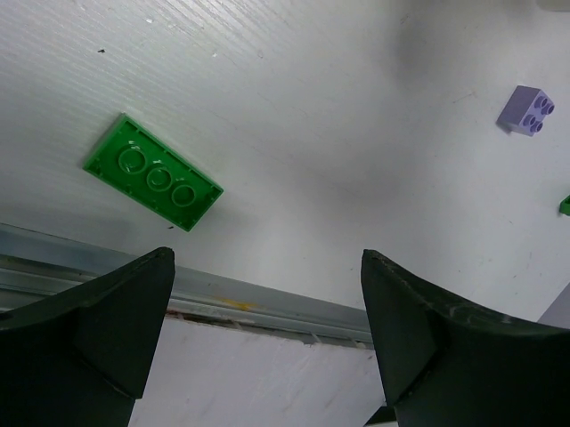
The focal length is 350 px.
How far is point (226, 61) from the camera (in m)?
0.177
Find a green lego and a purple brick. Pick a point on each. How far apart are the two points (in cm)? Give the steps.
Green lego: pixel (129, 159), depth ≈ 16.9 cm
Purple brick: pixel (525, 111), depth ≈ 28.7 cm
Gap across the image ≈ 28.4 cm
Depth gap = 28.7 − 16.9 = 11.8 cm
Straight-line distance = √(gap across the image² + depth gap²) = √(28.4² + 11.8²) = 30.8 cm
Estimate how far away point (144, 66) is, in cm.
16.1
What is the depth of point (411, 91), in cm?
24.3
